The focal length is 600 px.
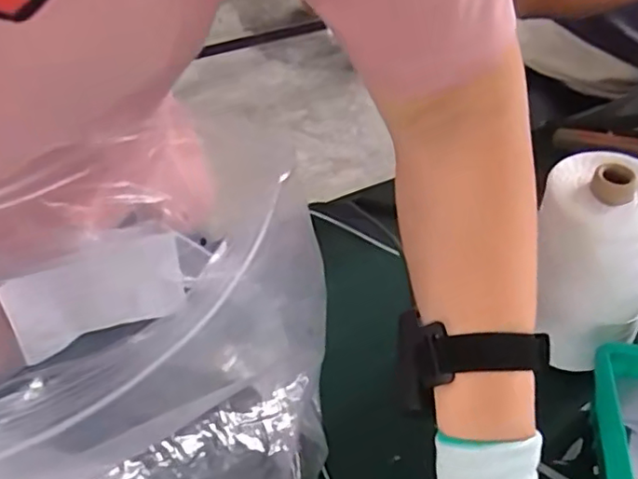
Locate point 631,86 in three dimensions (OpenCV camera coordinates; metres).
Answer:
(0.503, -0.248, 0.914)

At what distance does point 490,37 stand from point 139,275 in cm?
24.8

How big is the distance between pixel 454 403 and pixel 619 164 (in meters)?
0.225

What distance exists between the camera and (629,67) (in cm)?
90.3

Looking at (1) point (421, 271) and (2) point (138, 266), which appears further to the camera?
(2) point (138, 266)

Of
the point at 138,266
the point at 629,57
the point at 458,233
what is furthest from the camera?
the point at 629,57

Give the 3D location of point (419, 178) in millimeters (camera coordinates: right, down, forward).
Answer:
(57, -33, 332)

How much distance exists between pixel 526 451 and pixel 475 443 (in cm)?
3.3

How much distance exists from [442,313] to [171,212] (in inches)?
6.67

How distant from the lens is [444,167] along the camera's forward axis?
322 mm

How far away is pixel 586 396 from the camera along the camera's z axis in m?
0.449

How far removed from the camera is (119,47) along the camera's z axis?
25.2cm

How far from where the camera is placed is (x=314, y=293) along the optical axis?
0.337 metres

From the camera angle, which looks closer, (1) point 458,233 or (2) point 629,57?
(1) point 458,233

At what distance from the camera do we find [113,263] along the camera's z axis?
384 millimetres

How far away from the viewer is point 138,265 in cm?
39.2

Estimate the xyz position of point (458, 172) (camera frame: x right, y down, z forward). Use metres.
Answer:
(0.077, -0.035, 0.320)

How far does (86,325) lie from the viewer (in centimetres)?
39.2

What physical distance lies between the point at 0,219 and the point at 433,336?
0.217m

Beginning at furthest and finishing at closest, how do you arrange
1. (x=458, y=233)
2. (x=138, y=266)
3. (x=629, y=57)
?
(x=629, y=57), (x=138, y=266), (x=458, y=233)

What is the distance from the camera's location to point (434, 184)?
32.8 centimetres

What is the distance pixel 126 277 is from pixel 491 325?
0.726 feet
